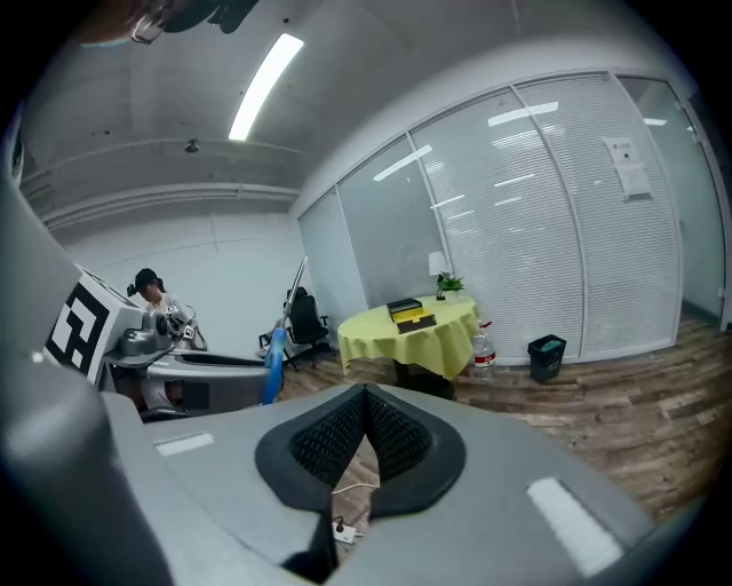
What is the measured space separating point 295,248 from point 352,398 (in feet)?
10.214

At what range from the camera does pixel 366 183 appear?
1.787 meters

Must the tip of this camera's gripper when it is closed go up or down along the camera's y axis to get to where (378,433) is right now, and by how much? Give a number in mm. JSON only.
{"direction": "down", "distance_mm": 28}

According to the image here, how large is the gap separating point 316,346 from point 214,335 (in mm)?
1594

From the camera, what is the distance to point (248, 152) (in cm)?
179.9

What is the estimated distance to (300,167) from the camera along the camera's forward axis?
2.408m

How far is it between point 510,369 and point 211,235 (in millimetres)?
3928

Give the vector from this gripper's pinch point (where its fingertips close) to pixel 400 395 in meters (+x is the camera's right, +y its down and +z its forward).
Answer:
(0.028, 0.007, -0.013)

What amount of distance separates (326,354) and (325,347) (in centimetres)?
17.3

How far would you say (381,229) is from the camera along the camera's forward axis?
182.1 centimetres

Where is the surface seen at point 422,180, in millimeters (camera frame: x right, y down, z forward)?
(529, -1081, 1410)

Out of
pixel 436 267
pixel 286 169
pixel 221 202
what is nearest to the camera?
pixel 436 267

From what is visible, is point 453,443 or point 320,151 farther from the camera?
point 320,151

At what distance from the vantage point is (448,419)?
60mm

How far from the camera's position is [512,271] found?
3.728 ft

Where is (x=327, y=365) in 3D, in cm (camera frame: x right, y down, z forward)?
(-53.9, 98.4, 228.4)

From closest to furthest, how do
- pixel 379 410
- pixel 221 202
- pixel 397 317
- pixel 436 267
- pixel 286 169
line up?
pixel 379 410, pixel 397 317, pixel 436 267, pixel 221 202, pixel 286 169

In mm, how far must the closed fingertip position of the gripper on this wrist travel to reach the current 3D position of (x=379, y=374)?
1880

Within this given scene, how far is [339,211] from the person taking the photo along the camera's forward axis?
2128 millimetres

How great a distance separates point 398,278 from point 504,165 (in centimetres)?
143.4

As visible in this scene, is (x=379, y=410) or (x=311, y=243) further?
(x=311, y=243)

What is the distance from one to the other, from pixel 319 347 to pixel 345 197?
7.772 feet

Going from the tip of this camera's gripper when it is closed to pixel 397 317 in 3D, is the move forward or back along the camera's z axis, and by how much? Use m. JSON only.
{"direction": "forward", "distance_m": 0.934}

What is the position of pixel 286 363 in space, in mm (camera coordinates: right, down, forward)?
(-1263, 1080, 2494)

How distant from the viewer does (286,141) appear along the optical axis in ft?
6.542

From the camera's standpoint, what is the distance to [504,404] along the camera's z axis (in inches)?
35.65
